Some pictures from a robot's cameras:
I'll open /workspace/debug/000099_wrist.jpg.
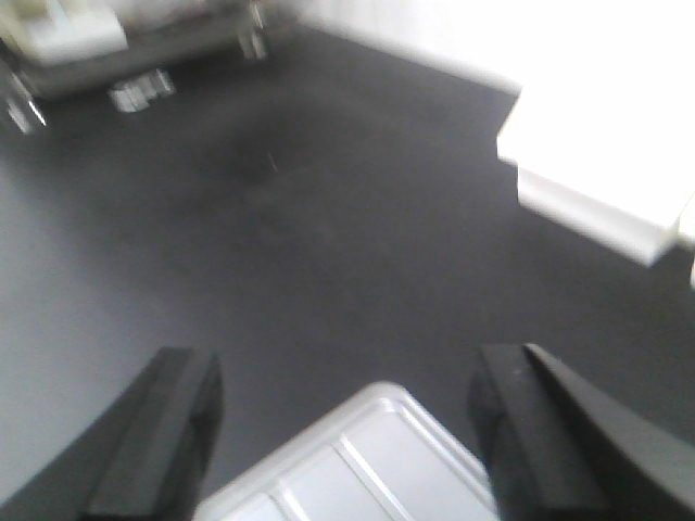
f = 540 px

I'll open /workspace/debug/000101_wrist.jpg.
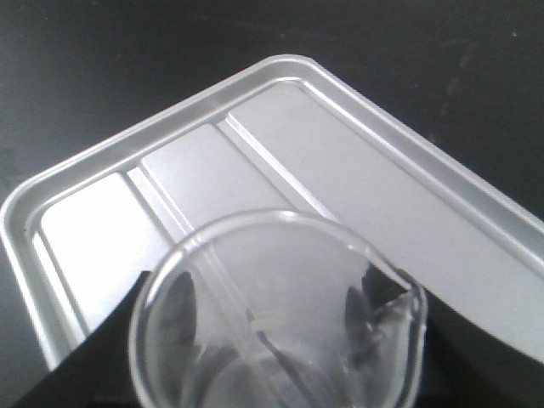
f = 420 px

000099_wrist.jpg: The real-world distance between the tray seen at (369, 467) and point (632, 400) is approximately 16.4 centimeters.
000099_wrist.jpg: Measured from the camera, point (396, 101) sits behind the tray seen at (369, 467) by 42.9 centimeters.
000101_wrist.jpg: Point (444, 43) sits 21.2 centimeters from the camera.
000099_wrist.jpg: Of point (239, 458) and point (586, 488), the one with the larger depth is point (239, 458).
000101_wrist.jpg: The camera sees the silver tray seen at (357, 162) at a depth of 16.3 centimeters.
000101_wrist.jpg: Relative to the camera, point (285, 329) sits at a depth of 13.0 centimeters.
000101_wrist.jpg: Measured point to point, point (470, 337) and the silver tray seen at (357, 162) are 9.3 centimeters apart.
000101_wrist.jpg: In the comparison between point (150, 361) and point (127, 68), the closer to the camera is point (150, 361).
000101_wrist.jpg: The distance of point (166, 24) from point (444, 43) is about 15.1 centimeters.
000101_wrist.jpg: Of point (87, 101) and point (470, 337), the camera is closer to point (470, 337).
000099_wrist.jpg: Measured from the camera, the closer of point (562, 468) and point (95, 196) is point (562, 468).
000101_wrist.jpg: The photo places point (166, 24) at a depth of 24.1 centimeters.
